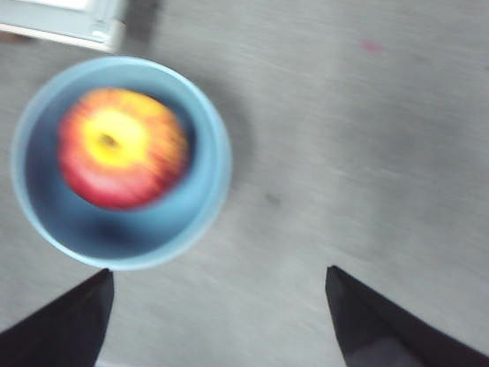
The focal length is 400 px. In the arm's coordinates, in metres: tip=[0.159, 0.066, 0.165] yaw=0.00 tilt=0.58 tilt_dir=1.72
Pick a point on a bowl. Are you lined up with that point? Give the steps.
Bowl: at (142, 238)
Spot straight below the gripper: (239, 272)
Gap right in the image ≈ -0.059 m
Gap up in the image ≈ 0.020 m
Image right, in the arm's axes = (cos(yaw), sin(yaw)) = (cos(0.00), sin(0.00)) = (1.000, 0.000)
Image up, in the arm's axes = (-sin(yaw), cos(yaw)) = (0.000, 1.000)
Move = gap right × image right + gap up × image up = -0.059 × (1.000, 0.000) + 0.020 × (0.000, 1.000) = (-0.059, 0.020) m
Goal = tip + move = (0.159, 0.066) + (-0.059, 0.020) = (0.100, 0.086) m
Length of the move = √((-0.059)² + 0.020²) = 0.062 m
Lined up (within 0.02 m)? 0.062 ≥ 0.02, so no
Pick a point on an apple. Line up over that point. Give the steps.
Apple: at (122, 150)
Spot straight below the gripper: (239, 272)
Gap right in the image ≈ -0.062 m
Gap up in the image ≈ 0.065 m
Image right, in the arm's axes = (cos(yaw), sin(yaw)) = (cos(0.00), sin(0.00)) = (1.000, 0.000)
Image up, in the arm's axes = (-sin(yaw), cos(yaw)) = (0.000, 1.000)
Move = gap right × image right + gap up × image up = -0.062 × (1.000, 0.000) + 0.065 × (0.000, 1.000) = (-0.062, 0.065) m
Goal = tip + move = (0.159, 0.066) + (-0.062, 0.065) = (0.097, 0.131) m
Length of the move = √((-0.062)² + 0.065²) = 0.090 m
Lined up already (within 0.02 m)? 0.090 ≥ 0.02, so no
